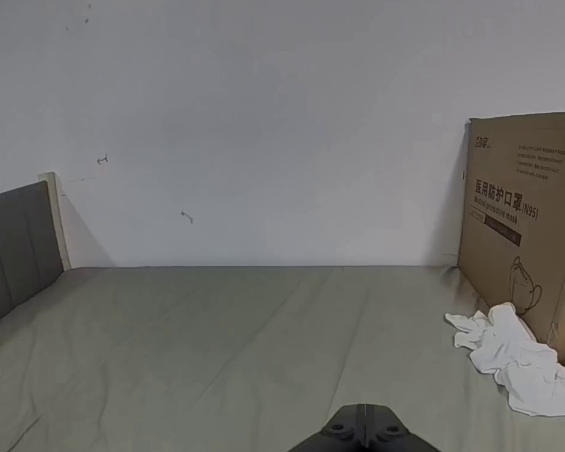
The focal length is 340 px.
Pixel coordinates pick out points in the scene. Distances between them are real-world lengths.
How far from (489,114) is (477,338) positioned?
0.74m

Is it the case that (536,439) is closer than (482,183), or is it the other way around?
(536,439)

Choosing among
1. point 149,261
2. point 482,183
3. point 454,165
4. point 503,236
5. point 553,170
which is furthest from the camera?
point 149,261

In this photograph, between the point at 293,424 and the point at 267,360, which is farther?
the point at 267,360

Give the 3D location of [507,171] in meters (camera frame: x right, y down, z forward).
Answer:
(0.530, -0.148, 0.700)

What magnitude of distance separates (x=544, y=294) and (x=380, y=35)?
34.15 inches

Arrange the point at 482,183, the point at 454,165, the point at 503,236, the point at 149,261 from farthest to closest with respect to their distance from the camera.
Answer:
1. the point at 149,261
2. the point at 454,165
3. the point at 482,183
4. the point at 503,236

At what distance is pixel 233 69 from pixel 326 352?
2.891 feet

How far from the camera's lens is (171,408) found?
1.652ft

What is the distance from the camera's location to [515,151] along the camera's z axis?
653 millimetres

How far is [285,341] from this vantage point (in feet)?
2.25

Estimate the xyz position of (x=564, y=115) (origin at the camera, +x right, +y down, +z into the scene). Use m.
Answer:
(0.487, -0.222, 0.456)

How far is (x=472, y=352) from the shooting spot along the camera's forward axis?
55.9 cm

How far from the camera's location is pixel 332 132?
3.411 feet

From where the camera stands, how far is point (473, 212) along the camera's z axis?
36.21 inches

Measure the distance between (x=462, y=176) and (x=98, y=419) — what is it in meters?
1.15

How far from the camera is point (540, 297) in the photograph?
529mm

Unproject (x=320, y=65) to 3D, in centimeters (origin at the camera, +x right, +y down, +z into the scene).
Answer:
(9.5, -49.7, 99.5)

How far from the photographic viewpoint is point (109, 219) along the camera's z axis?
1.23 metres

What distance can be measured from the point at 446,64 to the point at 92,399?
4.071ft

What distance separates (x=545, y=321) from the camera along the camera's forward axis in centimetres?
49.8

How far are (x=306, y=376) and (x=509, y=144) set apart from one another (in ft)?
2.29

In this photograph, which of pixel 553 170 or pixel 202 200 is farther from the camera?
pixel 202 200
